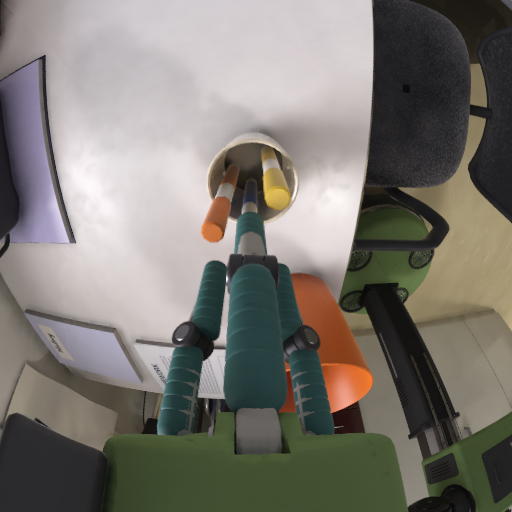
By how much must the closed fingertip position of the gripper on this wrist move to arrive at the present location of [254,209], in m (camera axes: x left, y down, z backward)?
(-0.003, -0.042, -0.055)

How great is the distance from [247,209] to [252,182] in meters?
0.07

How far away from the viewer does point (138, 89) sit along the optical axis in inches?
7.83

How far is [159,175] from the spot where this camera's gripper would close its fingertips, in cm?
18.7

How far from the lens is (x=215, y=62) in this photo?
0.19 metres

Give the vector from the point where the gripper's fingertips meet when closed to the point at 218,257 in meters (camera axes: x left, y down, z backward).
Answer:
(0.043, -0.005, -0.185)

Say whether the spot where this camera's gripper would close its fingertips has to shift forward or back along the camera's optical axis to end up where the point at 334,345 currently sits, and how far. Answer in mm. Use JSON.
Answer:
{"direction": "forward", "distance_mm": 85}

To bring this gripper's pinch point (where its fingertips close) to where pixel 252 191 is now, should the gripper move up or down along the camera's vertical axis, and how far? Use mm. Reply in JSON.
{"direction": "up", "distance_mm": 64}

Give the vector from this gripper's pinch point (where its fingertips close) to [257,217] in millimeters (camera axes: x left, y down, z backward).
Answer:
(-5, -25, 10)

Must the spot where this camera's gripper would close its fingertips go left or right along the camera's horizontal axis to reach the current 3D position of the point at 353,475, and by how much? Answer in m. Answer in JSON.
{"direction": "right", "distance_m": 0.020}

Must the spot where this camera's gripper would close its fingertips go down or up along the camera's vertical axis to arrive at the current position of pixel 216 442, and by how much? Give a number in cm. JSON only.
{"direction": "down", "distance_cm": 2.3}

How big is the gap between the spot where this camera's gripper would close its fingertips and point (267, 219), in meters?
0.08

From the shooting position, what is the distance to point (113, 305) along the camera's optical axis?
1.217 feet

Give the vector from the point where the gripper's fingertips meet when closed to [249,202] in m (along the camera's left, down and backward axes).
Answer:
(0.001, -0.049, -0.063)

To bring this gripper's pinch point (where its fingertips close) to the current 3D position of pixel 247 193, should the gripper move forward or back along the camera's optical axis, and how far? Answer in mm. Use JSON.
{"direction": "forward", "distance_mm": 82}

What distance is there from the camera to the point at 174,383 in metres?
0.08

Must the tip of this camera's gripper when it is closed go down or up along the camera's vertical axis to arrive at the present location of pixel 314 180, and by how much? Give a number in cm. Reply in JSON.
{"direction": "up", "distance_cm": 8.9}

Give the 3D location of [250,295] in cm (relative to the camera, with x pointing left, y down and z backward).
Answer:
(0.1, 1.0, -6.4)
